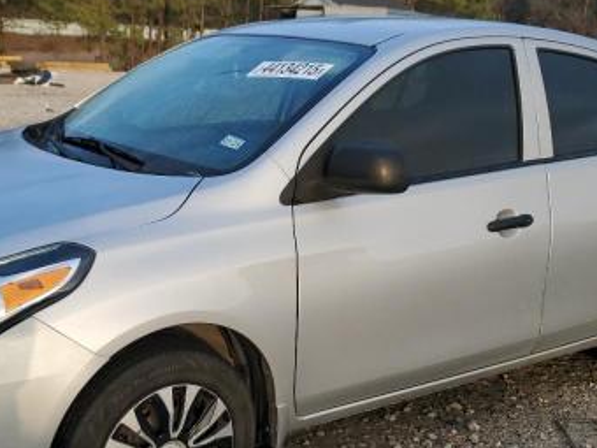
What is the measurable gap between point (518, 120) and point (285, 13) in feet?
124

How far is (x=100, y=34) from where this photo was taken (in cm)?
4471

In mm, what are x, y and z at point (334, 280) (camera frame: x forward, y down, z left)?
(3367, 195, -124)

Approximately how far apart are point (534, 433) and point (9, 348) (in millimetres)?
2564

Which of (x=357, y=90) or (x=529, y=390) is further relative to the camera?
(x=529, y=390)

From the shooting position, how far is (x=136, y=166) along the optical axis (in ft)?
11.5

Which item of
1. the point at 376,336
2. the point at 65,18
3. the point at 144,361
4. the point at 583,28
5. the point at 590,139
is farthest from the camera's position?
the point at 583,28

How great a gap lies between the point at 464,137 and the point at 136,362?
1.66 metres

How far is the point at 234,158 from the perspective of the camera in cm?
341

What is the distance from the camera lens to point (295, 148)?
3.37 m

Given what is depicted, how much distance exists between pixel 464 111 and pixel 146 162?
129cm

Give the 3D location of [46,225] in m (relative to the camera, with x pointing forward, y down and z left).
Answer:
(2.98, 0.01, 0.77)

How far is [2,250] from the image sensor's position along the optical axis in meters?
2.85

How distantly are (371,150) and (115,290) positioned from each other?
0.99m

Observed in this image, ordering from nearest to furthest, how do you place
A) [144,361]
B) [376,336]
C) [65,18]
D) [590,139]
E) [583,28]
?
1. [144,361]
2. [376,336]
3. [590,139]
4. [65,18]
5. [583,28]

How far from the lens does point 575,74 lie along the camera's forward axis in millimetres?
4354

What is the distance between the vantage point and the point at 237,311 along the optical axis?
123 inches

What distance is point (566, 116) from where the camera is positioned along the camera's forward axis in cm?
424

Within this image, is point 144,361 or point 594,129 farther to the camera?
point 594,129

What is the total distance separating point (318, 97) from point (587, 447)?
1993 mm

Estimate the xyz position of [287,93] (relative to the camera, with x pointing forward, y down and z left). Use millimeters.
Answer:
(3657, -481, 43)

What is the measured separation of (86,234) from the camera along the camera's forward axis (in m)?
2.96

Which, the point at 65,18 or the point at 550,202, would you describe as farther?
the point at 65,18
